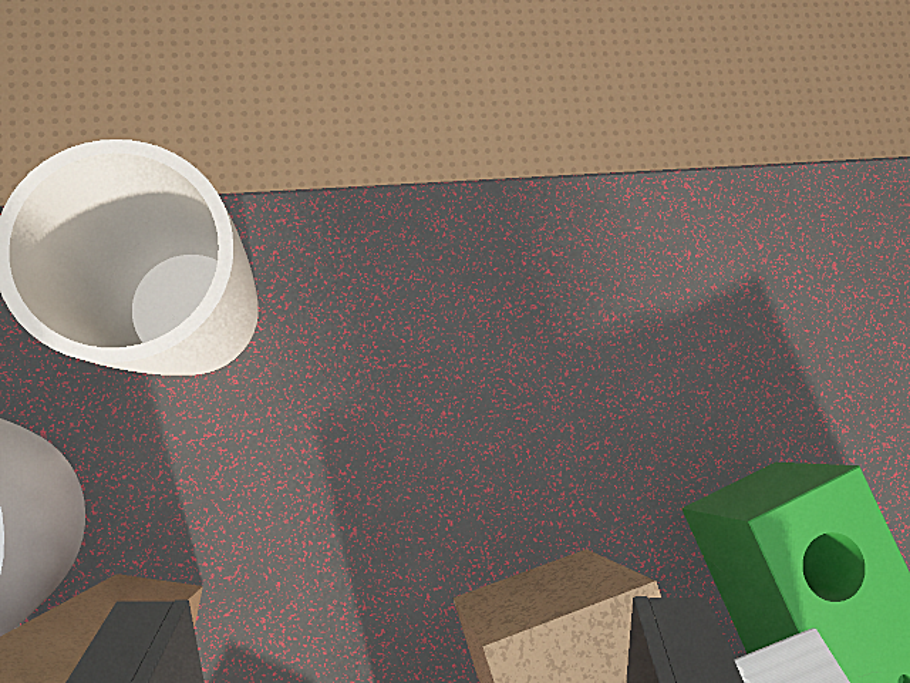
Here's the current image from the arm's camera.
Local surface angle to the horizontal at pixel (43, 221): 89 degrees
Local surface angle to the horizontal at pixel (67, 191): 89 degrees
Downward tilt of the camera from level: 79 degrees
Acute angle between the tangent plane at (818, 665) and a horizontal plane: 32 degrees
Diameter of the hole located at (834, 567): 0.024 meters
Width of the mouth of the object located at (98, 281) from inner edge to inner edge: 0.055 meters
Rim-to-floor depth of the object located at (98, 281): 0.094 meters
